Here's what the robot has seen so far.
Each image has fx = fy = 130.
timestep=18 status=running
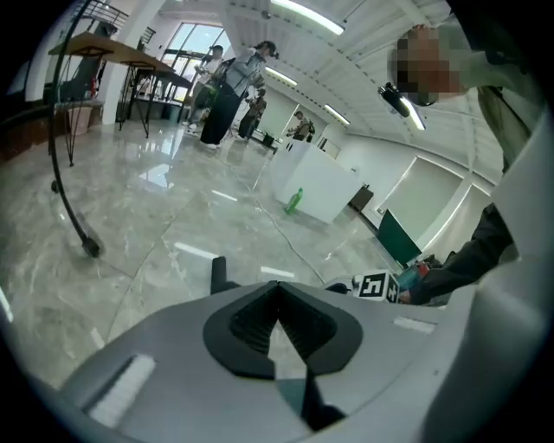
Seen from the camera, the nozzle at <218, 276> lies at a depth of 38 centimeters.
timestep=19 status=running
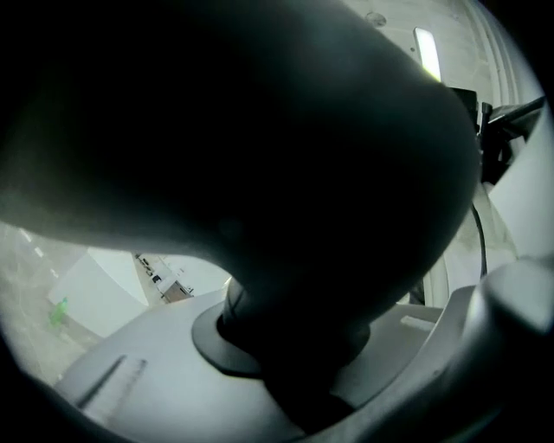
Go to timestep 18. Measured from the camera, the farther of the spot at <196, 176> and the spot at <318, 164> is the spot at <318, 164>.
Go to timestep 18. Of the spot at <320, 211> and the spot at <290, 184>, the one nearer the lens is the spot at <290, 184>.
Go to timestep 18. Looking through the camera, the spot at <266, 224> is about 80 centimeters away.
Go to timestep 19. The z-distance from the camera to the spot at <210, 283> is 373 centimeters.
